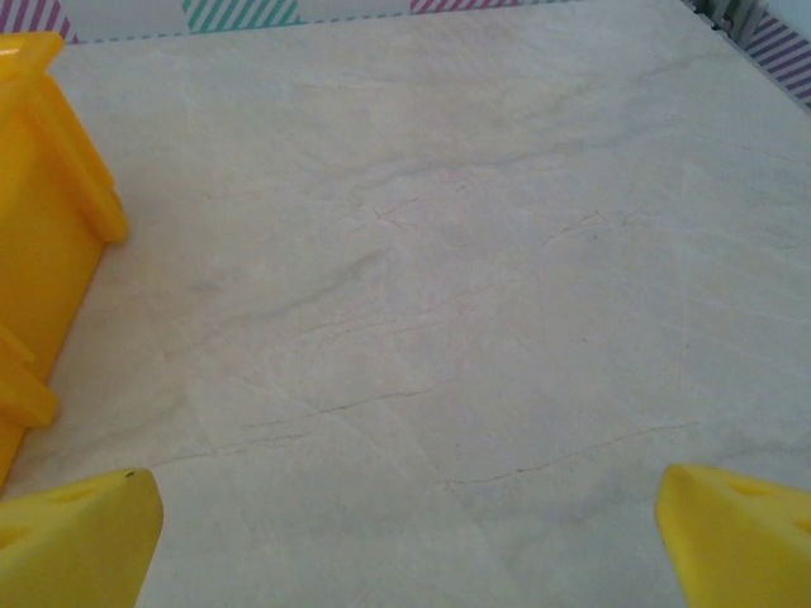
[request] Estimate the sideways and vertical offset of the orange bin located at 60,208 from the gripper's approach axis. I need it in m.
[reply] 0.132 metres left, then 0.023 metres up.
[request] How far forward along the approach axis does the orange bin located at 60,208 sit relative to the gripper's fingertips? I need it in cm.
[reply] About 11.7 centimetres.
